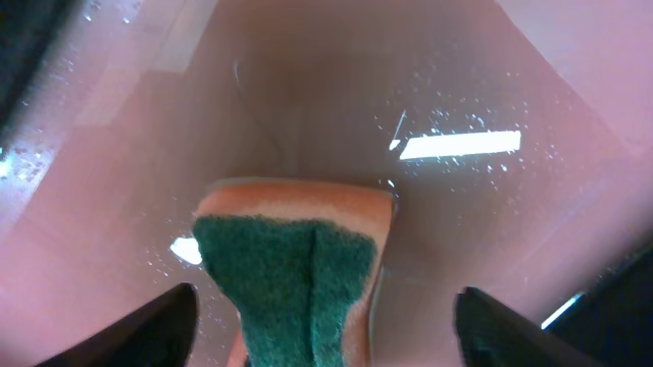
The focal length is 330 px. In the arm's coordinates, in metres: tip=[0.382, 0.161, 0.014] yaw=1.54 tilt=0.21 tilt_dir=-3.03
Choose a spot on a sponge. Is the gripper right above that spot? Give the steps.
Sponge: pixel (291, 234)
Going straight down, the gripper lands at: (324, 301)
Gap right in the image ≈ -0.007 m
Gap up in the image ≈ 0.025 m
Image right, in the arm's axes = (cos(yaw), sin(yaw)) = (cos(1.54), sin(1.54)) = (0.031, 1.000)
Image up, in the arm's axes = (-sin(yaw), cos(yaw)) = (-1.000, 0.031)
Move = gap right × image right + gap up × image up = -0.007 × (0.031, 1.000) + 0.025 × (-1.000, 0.031) = (-0.025, -0.006) m
Target = tip + move = (0.382, 0.161) + (-0.025, -0.006) = (0.357, 0.155) m
Distance to move = √((-0.025)² + (-0.006)²) = 0.026 m
Lined up (within 0.02 m)? 0.026 ≥ 0.02, so no
